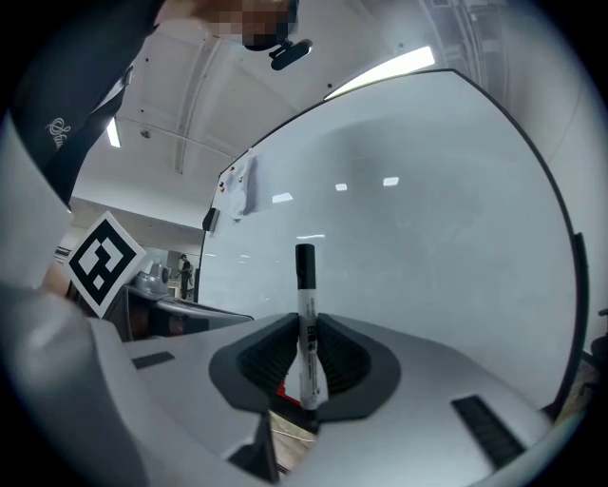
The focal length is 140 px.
Q: The surface at [403, 295]: more than 9 centimetres from the lens or not? (Y/N)
A: Y
Q: Tell me how far it is between the surface at [308, 258] and the whiteboard marker at [304, 296]. Measure in cm.
A: I'd say 3.2 centimetres.
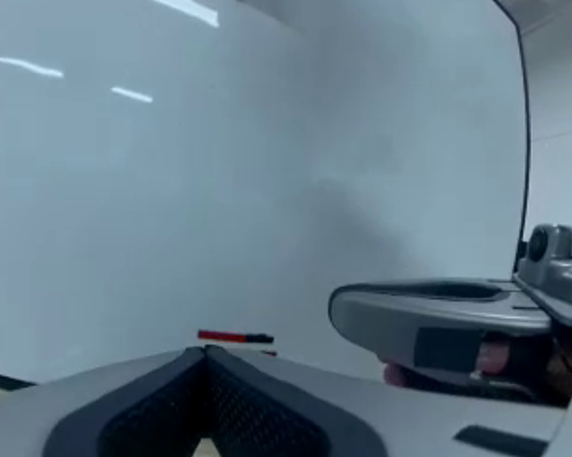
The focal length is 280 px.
Q: The marker at [235, 338]: more than 15 centimetres from the lens or not? (Y/N)
A: Y
Q: Tell me how far it is between the marker at [235, 338] and the surface at [40, 25]. Measure in cm.
A: I'd say 42.0 centimetres.
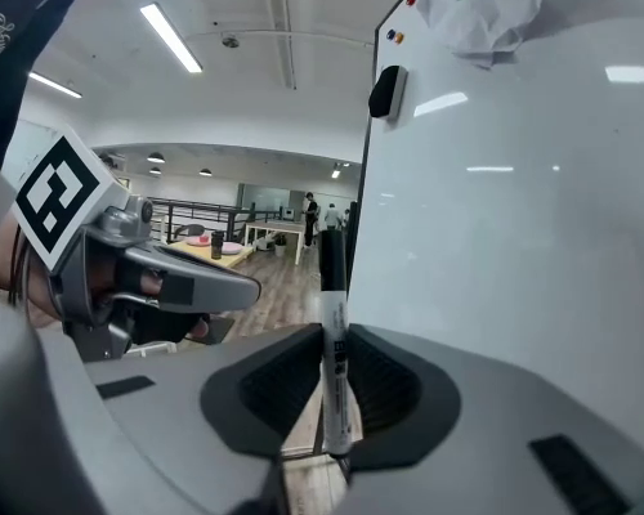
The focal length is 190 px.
Q: The marker at [330, 300]: more than 6 centimetres from the lens or not? (Y/N)
A: Y
Q: Tell me how far it is between the surface at [265, 115] and the marker at [330, 300]. Measure in cm.
A: I'd say 361.3 centimetres.
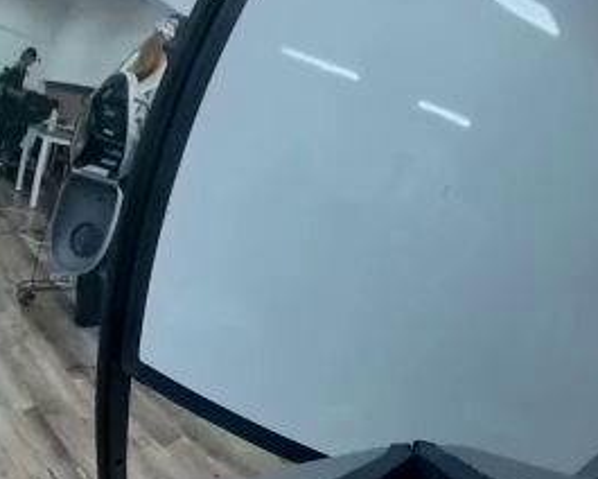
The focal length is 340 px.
Q: The surface at [138, 184]: more than 19 centimetres from the lens or not? (Y/N)
A: Y
Q: Tell me how far it is between the surface at [310, 77] and the surface at [522, 7]. Measure in cm.
A: I'd say 16.0 centimetres.
